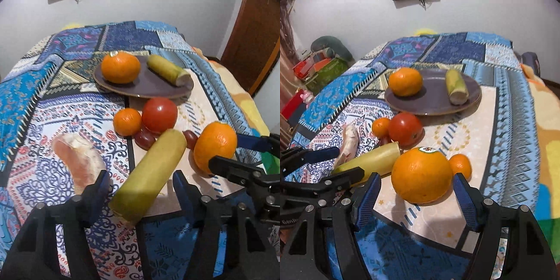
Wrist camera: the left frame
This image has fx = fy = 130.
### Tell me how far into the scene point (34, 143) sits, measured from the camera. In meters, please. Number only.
0.151

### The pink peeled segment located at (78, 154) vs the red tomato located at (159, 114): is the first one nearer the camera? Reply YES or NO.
YES

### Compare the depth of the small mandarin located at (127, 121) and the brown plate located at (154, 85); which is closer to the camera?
small mandarin

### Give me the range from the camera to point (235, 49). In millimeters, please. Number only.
1209

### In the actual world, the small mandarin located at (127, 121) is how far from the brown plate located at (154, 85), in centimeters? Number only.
11.4

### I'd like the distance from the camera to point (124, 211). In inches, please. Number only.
3.9

